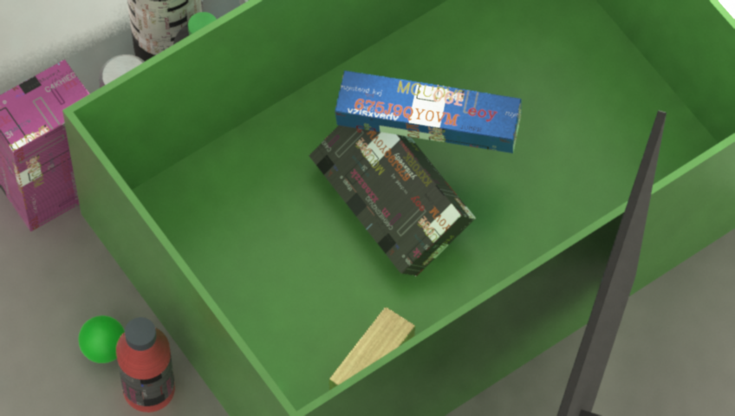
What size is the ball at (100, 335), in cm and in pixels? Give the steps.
True size ≈ 4.6 cm
Opposite edges: (93, 360), (106, 316)
Size in the image = √((106 - 93)² + (360 - 316)²) = 46 px
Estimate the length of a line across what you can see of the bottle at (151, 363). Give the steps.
True size ≈ 5.1 cm
Opposite edges: (119, 368), (170, 361)
Size in the image = √((170 - 119)² + (368 - 361)²) = 51 px
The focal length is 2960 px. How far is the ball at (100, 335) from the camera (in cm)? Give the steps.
Depth = focal length · true size / size in the image = 2960 · 4.6 / 46 = 296.0 cm
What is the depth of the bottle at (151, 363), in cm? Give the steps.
Depth = focal length · true size / size in the image = 2960 · 5.1 / 51 = 296.0 cm
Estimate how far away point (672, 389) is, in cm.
297.8
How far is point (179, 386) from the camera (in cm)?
297.8
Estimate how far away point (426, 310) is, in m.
3.014
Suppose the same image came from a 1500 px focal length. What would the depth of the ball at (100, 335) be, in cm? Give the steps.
Depth = focal length · true size / size in the image = 1500 · 4.6 / 46 = 150.0 cm
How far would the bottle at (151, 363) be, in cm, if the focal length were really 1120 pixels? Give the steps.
Depth = focal length · true size / size in the image = 1120 · 5.1 / 51 = 112.0 cm
